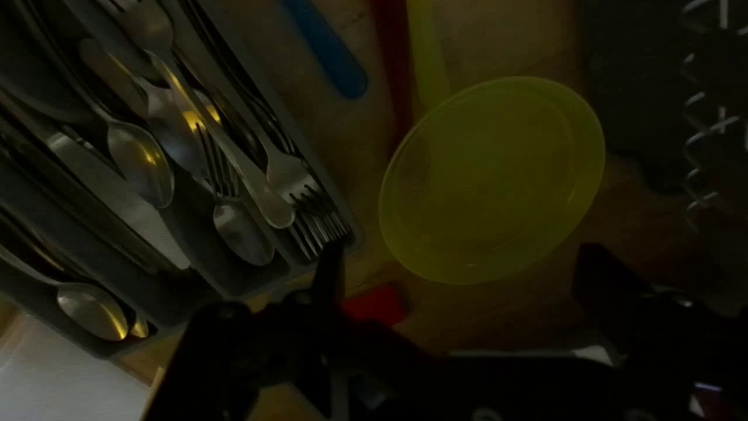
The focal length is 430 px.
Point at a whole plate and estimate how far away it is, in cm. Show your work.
Location: (491, 181)
Edges: (404, 266), (577, 94)
Size in the image = √((577 − 404)² + (266 − 94)²) = 244 px
Physical size ≈ 18.5 cm
Depth = focal length × physical size ÷ size in the image = 430 × 18.5 ÷ 244 = 32.6 cm
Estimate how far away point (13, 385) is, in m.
0.406
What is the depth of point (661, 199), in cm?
38.7
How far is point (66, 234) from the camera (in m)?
0.302
